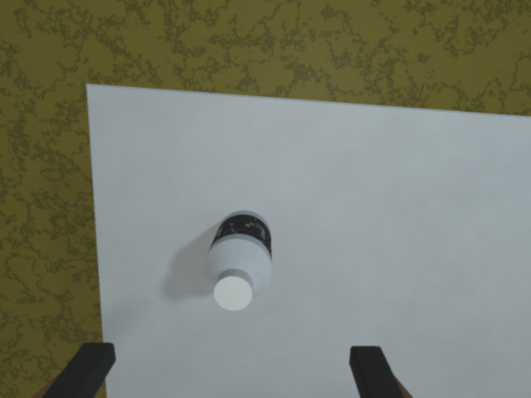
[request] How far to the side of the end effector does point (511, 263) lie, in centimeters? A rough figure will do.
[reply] 30 cm to the right
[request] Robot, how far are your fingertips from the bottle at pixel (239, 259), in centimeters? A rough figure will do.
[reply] 17 cm
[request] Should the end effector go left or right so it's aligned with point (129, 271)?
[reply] left
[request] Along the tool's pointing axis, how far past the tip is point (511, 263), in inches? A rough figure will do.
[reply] 10 in
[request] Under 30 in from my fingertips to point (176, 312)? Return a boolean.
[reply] true
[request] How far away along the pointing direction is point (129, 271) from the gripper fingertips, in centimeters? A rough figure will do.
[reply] 26 cm
